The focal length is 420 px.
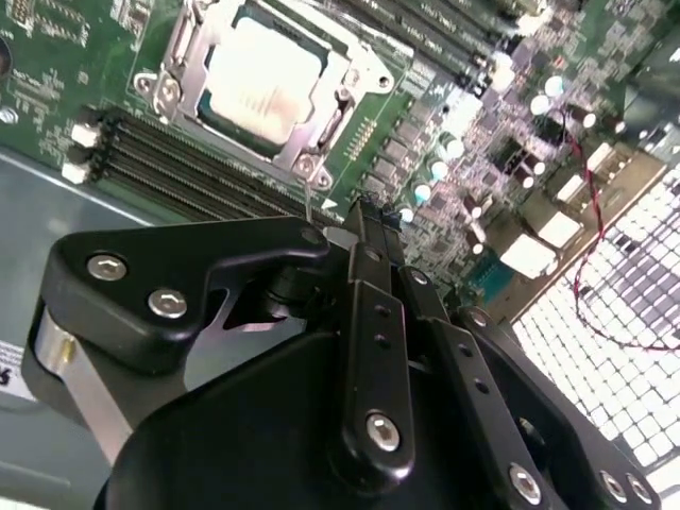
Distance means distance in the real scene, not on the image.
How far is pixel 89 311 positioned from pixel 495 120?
18.9 cm

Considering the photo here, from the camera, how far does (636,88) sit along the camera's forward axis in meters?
0.19

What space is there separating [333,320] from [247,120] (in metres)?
0.13

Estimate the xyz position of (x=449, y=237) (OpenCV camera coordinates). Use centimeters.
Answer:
(6.1, -0.8, 23.2)

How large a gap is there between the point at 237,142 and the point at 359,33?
2.93 inches

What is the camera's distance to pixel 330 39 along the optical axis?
18.0 cm

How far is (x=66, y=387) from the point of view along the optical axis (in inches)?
3.02

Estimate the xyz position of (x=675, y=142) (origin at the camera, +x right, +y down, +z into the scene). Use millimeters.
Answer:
(142, -46, 176)

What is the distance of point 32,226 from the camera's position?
0.593ft

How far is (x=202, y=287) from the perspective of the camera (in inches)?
3.07

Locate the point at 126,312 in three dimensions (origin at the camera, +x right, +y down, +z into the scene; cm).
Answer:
(-3.3, 0.9, 6.6)

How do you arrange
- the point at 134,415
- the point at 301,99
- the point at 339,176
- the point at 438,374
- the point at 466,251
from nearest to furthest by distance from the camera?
the point at 134,415 < the point at 438,374 < the point at 301,99 < the point at 339,176 < the point at 466,251

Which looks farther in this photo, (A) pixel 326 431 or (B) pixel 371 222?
(B) pixel 371 222

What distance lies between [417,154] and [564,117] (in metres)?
0.07

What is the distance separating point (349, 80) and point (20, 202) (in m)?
0.16

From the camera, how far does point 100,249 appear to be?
75 mm

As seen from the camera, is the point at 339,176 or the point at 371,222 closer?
the point at 371,222

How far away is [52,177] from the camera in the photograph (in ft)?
0.69

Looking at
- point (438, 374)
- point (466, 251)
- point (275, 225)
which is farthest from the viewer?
point (466, 251)

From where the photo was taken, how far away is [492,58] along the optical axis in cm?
17.5

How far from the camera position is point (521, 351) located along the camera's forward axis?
109 millimetres

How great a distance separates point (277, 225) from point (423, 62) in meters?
0.12
